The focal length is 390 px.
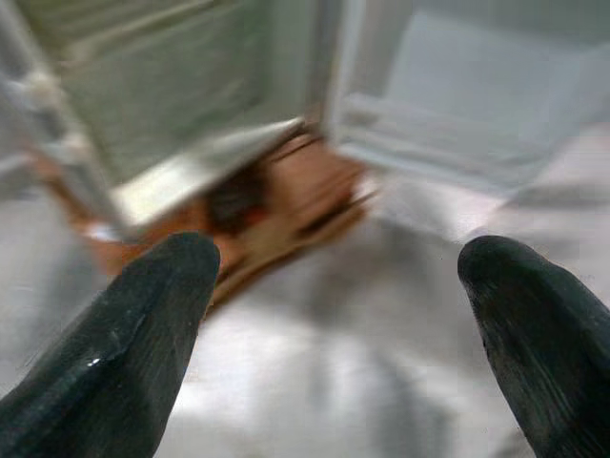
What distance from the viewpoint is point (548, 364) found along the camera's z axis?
0.07 m

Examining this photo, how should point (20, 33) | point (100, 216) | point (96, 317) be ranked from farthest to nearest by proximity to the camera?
point (100, 216) > point (20, 33) > point (96, 317)

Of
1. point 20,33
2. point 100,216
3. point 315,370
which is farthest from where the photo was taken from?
point 315,370

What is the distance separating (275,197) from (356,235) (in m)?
0.22

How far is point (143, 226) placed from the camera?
1.881ft

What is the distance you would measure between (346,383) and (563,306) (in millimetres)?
740

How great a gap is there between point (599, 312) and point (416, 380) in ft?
2.56

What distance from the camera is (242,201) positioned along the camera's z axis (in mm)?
869

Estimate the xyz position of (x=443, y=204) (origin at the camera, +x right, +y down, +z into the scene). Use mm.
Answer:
(353, -57, 975)

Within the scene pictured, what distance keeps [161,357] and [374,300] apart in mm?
804

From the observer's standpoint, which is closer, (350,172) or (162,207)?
(162,207)

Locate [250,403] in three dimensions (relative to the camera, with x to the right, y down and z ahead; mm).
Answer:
(-100, 318, 688)

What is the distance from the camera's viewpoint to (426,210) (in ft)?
3.15

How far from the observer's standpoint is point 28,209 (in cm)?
87.6

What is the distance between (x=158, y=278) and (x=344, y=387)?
0.74 meters

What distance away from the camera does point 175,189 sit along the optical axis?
634mm

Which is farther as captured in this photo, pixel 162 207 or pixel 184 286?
pixel 162 207

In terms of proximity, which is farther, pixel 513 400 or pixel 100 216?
pixel 100 216

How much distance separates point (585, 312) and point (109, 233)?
26.00 inches

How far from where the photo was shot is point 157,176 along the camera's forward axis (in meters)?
0.64

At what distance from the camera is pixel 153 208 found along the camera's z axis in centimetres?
60.4

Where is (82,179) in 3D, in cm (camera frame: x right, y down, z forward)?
(-25.0, -5.3, 42.4)

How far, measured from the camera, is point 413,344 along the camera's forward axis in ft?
2.63
